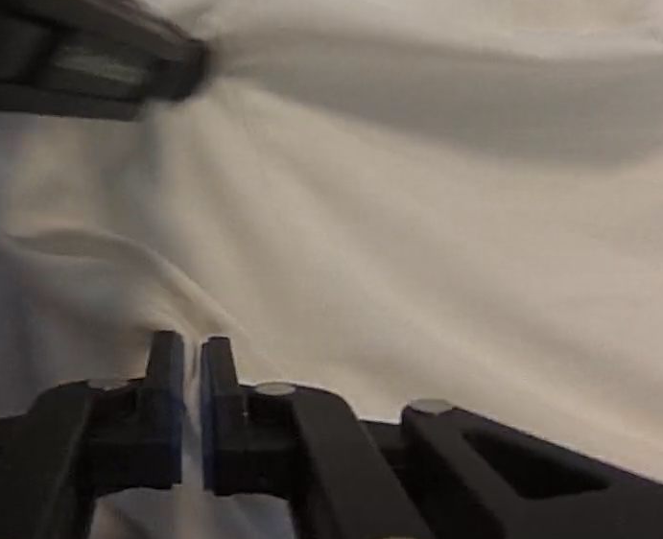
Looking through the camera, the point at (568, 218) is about 0.245 m away.
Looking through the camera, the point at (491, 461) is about 0.088 m away.
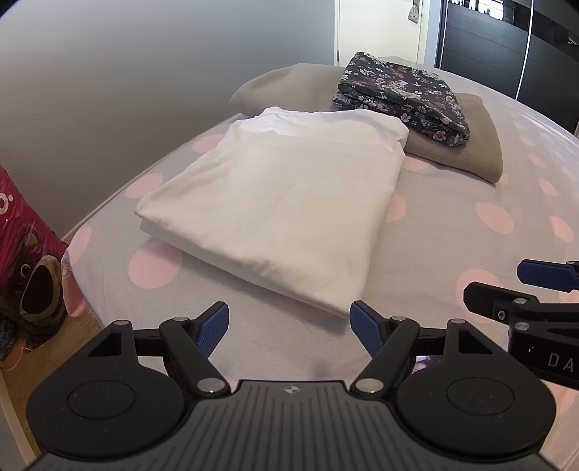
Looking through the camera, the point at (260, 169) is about 0.302 m away.
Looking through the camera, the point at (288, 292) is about 0.233 m away.
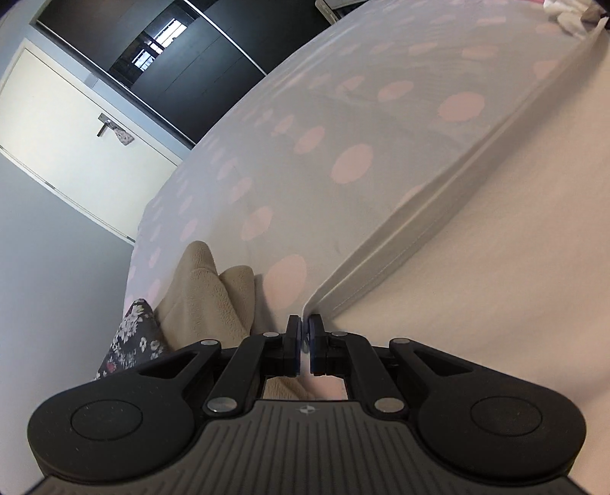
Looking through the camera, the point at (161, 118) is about 1.526 m away.
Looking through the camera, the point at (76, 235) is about 1.530 m away.
